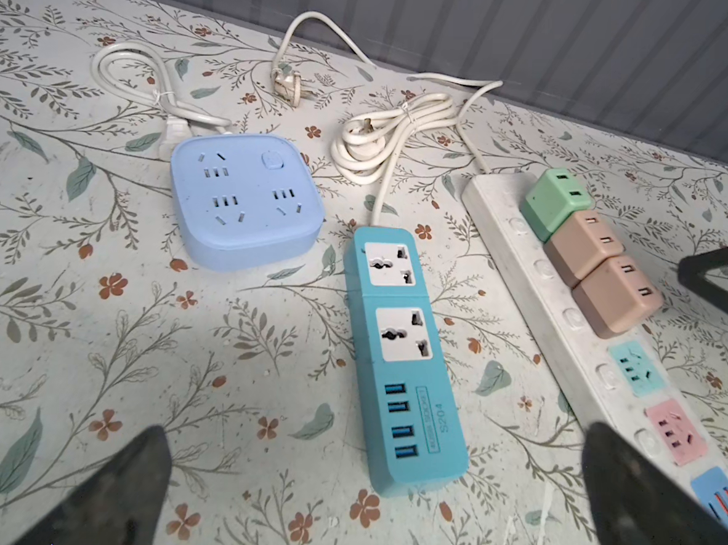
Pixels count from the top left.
Looking through the back of a transparency of this image, is the green seated plug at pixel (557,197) on the left or right of the teal power strip?
left

To centre the green seated plug in the next shot, should the wrist yaw right or left?
right

If the rule is 'grab the green seated plug unless it is farther from the camera than the teal power strip', should the green seated plug be grabbed?
no

